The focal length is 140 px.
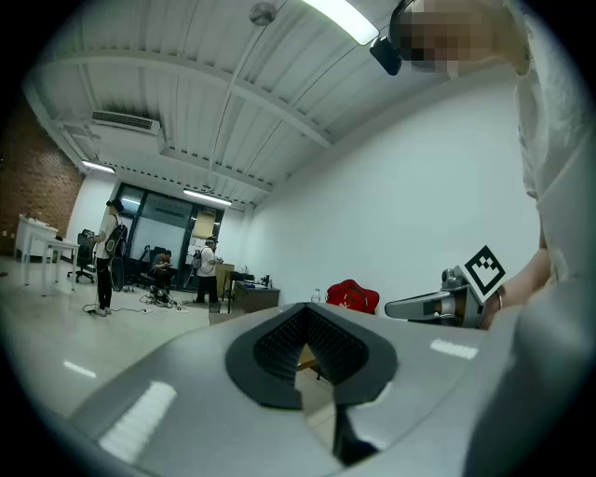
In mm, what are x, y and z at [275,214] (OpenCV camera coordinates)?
(-486, -421, 2638)

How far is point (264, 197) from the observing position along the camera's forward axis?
339.7cm

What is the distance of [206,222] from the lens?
3.680 meters

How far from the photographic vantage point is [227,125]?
162.1 cm

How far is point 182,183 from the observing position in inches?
117.24

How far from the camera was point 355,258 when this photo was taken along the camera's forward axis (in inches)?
44.95

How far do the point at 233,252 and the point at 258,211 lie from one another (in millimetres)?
1449

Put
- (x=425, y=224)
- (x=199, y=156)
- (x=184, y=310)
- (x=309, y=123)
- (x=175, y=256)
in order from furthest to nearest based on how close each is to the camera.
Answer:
(x=175, y=256), (x=199, y=156), (x=184, y=310), (x=309, y=123), (x=425, y=224)

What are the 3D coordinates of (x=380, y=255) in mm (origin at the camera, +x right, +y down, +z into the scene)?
(599, 143, 970)

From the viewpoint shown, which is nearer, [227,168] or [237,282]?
[237,282]

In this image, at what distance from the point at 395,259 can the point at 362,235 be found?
341 mm

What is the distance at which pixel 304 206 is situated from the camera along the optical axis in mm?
1910

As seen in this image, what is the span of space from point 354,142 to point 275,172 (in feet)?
5.704

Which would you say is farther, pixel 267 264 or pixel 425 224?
pixel 267 264

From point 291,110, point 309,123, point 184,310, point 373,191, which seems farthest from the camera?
point 184,310

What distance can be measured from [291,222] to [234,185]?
2.142 metres

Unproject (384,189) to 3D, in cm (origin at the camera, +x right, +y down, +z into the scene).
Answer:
(69.9, -39.5, 104.6)

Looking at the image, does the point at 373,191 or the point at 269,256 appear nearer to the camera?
the point at 373,191

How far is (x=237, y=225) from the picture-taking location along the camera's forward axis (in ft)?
13.288

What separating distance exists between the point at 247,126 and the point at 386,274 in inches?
96.24

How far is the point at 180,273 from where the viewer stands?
3080mm

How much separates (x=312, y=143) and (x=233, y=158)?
1.505 meters

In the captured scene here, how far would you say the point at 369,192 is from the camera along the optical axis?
3.797 feet
